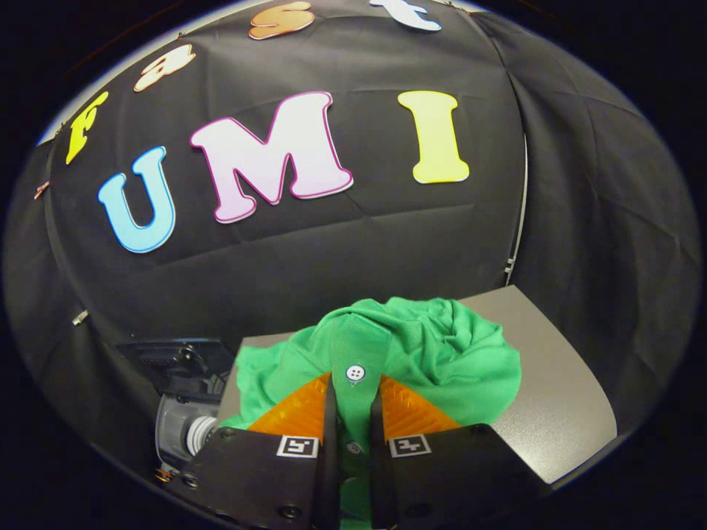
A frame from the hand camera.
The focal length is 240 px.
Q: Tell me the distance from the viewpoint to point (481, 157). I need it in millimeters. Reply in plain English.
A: I'd estimate 515 mm.
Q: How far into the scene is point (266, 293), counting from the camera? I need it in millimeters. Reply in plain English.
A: About 657 mm.
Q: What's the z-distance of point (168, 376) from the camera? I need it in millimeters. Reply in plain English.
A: The camera is 347 mm from point (168, 376).
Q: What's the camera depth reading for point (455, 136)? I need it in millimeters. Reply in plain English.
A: Approximately 487 mm.
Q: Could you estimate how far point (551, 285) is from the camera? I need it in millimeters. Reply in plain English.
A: Maybe 523 mm.
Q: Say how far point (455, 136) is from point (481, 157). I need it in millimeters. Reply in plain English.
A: I'd say 97 mm.
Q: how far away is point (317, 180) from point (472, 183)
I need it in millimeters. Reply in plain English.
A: Around 399 mm.
